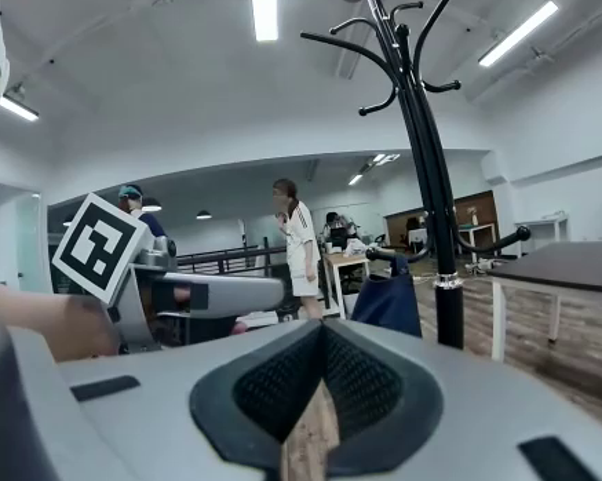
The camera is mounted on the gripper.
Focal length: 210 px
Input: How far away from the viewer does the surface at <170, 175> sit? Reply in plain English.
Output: Maybe 2.40 m.
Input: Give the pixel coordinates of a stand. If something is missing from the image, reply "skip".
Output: <420, 161>
